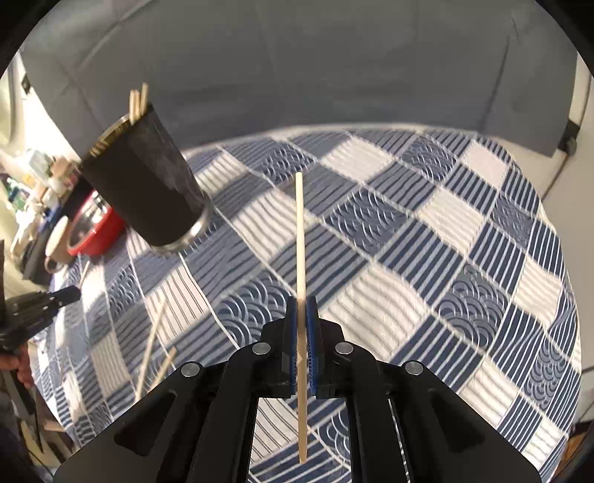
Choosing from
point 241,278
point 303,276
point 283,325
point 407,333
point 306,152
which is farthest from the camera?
point 306,152

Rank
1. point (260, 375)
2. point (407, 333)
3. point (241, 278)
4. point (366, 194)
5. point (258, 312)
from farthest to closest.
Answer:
1. point (366, 194)
2. point (241, 278)
3. point (258, 312)
4. point (407, 333)
5. point (260, 375)

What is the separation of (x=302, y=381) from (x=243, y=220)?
0.201 m

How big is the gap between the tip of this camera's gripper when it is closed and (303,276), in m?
0.020

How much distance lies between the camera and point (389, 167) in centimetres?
27.0

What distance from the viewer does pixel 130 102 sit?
173mm

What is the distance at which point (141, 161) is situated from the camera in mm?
168

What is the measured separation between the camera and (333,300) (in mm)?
199

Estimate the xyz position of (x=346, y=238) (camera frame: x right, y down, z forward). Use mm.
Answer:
(51, -9, 230)

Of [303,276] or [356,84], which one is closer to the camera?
[303,276]

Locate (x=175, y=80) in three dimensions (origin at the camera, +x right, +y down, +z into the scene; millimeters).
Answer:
(-192, -266, 252)

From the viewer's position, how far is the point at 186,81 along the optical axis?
25.8 centimetres

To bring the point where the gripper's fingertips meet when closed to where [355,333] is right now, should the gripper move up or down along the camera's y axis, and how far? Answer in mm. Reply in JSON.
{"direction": "down", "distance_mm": 36}

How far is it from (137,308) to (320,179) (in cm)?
28.8

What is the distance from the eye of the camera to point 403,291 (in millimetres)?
189

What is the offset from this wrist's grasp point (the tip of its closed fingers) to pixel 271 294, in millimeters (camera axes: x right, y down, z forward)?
(-24, 8, 83)

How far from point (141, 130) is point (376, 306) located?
269 mm

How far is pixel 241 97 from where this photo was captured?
29.3 cm

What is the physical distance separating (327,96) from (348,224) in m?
0.206

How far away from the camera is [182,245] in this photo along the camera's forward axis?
0.859 ft

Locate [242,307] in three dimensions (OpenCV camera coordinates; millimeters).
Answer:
(-52, 58, 211)

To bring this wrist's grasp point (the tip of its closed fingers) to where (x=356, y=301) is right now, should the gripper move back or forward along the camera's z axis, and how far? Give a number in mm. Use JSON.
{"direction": "forward", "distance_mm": 65}

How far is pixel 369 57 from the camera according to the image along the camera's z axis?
0.712ft

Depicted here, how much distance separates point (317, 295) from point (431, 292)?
0.108 m

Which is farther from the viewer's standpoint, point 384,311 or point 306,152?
point 306,152

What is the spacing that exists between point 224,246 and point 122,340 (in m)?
0.189

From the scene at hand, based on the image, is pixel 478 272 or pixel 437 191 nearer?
pixel 478 272
